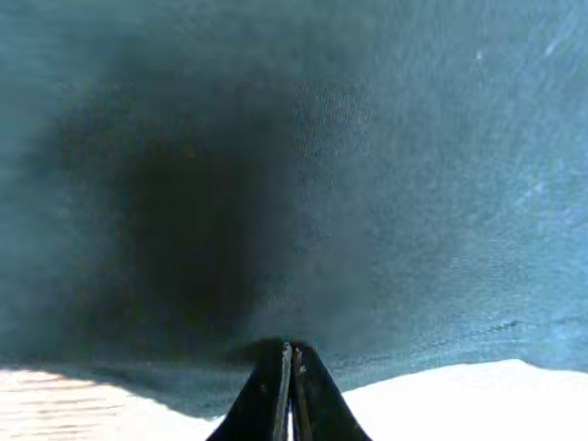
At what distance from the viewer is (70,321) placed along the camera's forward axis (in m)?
0.109

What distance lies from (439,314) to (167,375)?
8.4cm

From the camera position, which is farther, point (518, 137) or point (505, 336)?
point (505, 336)

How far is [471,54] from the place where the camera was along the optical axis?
0.315 feet

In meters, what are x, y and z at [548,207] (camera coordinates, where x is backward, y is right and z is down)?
(-0.112, 0.072, -0.004)

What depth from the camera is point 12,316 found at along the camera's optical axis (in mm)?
107

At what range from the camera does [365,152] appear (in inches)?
4.04

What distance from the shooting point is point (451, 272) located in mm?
117

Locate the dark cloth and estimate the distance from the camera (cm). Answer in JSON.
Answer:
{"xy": [268, 159], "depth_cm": 10.1}

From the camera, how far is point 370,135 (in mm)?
101

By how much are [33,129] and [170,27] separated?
1.61 inches

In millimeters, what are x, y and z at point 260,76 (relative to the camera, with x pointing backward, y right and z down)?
(-95, -8, -34)

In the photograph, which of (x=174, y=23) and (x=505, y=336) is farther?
(x=505, y=336)

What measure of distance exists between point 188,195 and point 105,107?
0.092 ft

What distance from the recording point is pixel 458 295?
0.395 feet

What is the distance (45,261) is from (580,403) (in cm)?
17.6

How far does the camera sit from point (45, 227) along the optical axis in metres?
0.100
